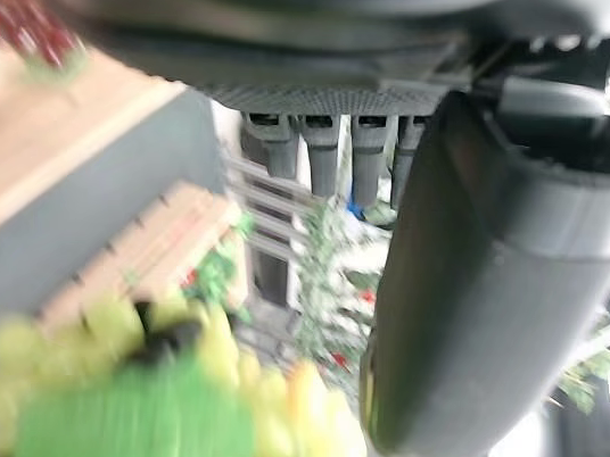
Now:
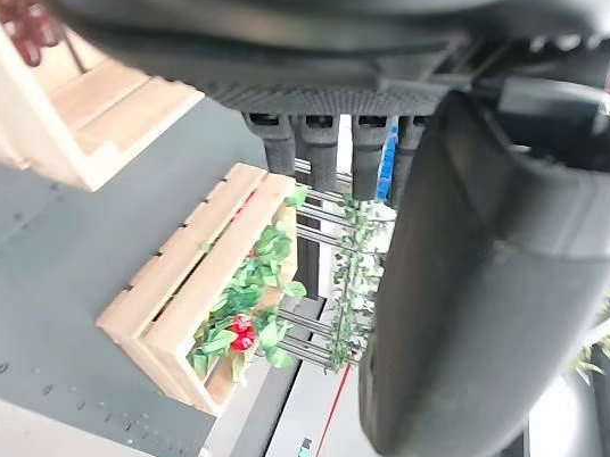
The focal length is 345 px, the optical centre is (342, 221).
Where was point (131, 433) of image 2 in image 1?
hidden
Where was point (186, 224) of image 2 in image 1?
[110, 246]
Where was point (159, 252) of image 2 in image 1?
[77, 275]
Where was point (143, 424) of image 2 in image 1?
hidden
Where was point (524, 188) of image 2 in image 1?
on the gripper
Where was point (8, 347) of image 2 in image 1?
out of view
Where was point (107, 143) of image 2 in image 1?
out of view
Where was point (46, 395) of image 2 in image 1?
out of view
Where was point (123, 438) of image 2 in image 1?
hidden
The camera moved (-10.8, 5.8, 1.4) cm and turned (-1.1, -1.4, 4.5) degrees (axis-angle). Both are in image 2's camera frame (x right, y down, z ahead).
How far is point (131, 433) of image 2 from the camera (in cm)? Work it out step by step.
Same point in image 1: hidden, so can't triangulate
Estimated depth ≈ 62.4 cm
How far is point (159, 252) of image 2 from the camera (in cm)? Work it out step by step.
Same point in image 1: (77, 275)
Lens distortion: small
Corrected for the turn = (77, 275) rotated by (1.1, 1.4, -4.5) degrees = (96, 287)
Parallax in x = 96 − 159 = -63 px
Pixels from centre = 96 − 342 = -246 px
Depth = (focal length × move right − pixels from centre × move ahead) / parallax = (345 × (-10.8) − (-246) × 1.4) / (-63) = (-3726 − (-344.4)) / (-63) = -3381.6 / (-63) = 53.7 cm
